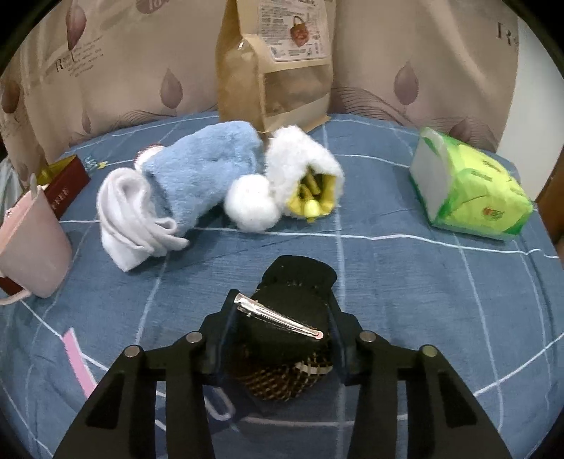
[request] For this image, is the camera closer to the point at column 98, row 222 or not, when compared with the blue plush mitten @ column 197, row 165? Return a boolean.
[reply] False
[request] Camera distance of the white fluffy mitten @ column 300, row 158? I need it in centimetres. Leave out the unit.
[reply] 13.2
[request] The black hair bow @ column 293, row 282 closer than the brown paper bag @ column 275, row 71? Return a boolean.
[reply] True
